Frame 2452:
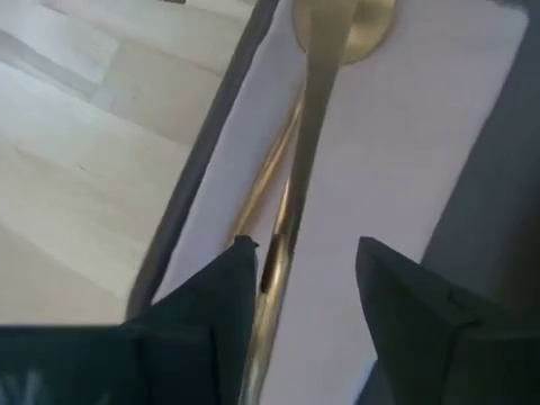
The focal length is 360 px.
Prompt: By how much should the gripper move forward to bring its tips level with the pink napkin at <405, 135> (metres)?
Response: 0.086m ahead.

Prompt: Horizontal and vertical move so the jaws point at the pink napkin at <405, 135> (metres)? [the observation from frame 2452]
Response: Move 0.059m to the right and 0.023m up.

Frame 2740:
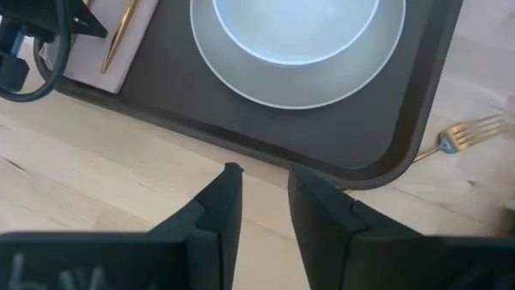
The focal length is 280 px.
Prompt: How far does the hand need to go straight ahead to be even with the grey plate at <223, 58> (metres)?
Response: 0.218m.

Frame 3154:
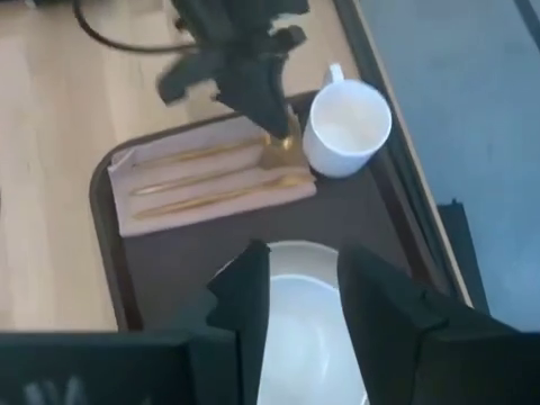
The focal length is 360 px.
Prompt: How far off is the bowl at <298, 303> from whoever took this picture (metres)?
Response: Close to 0.374m.

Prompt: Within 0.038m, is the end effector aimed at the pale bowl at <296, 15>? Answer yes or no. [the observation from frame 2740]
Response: no

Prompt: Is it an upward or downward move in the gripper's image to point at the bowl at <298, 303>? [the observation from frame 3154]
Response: Move the hand down.

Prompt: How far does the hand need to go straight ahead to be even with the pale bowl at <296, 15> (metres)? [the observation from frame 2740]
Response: Around 0.234m to go.

